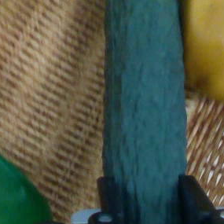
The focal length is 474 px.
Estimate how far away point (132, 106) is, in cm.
19.6
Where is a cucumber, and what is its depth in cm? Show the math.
Pixel: (144, 112)
Edges: (104, 120), (185, 117)
Apparent span = √((185 − 104)² + (120 − 117)²) = 81 px
True span ≈ 3.4 cm
Distance = focal length × true span ÷ apparent span = 474 × 3.4 ÷ 81 = 19.9 cm
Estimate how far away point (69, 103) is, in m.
0.289
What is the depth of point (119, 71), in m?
0.205
